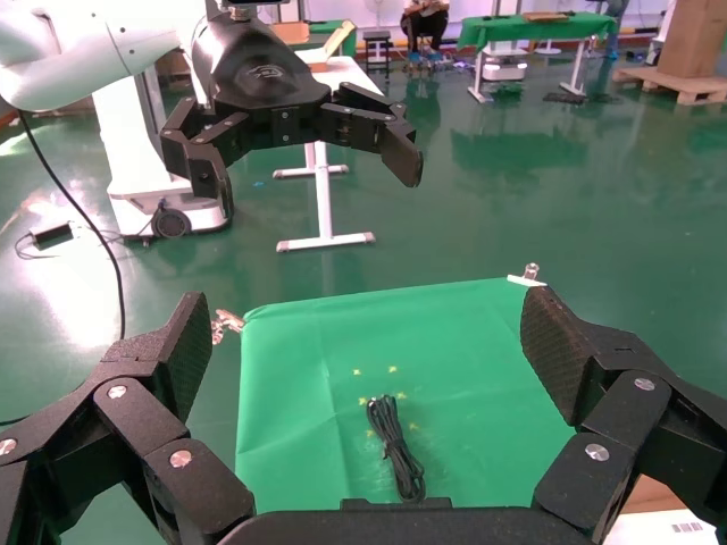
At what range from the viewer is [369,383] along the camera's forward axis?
0.79m

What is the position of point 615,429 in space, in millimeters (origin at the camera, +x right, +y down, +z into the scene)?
(44, 28, 89)

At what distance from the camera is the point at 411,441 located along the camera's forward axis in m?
0.69

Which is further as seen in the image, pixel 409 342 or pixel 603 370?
pixel 409 342

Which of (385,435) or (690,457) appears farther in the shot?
(385,435)

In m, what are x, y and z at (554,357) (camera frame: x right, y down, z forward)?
(0.049, 0.022, 0.131)

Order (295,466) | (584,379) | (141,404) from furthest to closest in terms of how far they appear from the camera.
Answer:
(295,466) → (584,379) → (141,404)

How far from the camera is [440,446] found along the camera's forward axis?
2.261 feet

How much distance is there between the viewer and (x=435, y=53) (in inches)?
151.02

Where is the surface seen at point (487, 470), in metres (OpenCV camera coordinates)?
(0.163, 0.261, 0.659)

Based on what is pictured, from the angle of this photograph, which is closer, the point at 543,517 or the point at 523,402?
the point at 543,517

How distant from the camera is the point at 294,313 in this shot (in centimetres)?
93.1

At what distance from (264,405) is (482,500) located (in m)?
0.33

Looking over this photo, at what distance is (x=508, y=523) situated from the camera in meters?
0.07

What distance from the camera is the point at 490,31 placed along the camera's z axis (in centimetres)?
322.7

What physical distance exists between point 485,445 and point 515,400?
0.10 metres

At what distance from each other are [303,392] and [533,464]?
340mm

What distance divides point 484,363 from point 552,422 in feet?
0.46

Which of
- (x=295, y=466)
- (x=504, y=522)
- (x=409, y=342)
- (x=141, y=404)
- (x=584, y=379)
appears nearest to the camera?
(x=504, y=522)

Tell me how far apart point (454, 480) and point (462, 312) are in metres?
0.36

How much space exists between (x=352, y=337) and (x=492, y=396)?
9.97 inches

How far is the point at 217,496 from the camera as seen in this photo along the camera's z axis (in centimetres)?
7.2

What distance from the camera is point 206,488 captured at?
7.3 cm
